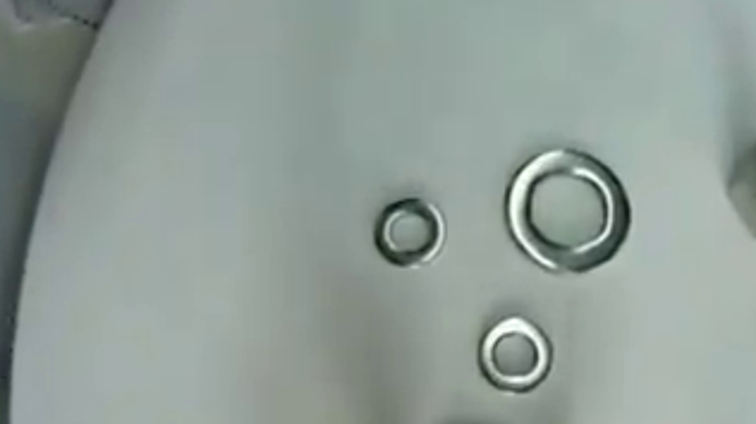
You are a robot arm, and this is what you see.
the small washer at (515, 329) span across (cm) = 1.9
